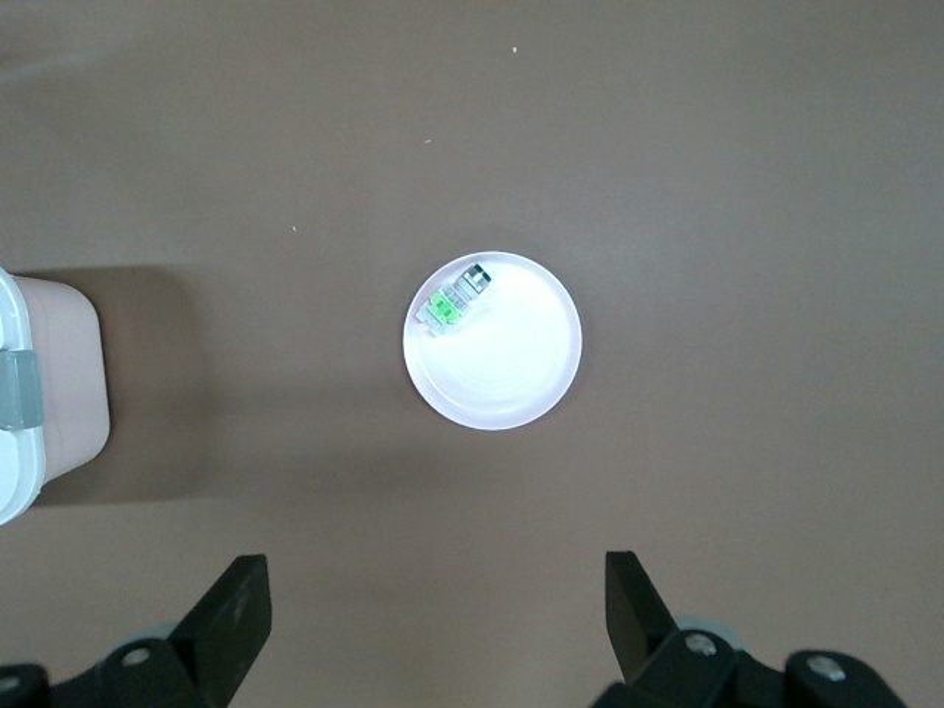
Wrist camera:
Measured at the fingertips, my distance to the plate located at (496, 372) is 447 mm.
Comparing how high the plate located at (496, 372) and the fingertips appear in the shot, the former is higher.
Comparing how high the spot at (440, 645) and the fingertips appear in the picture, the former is lower.
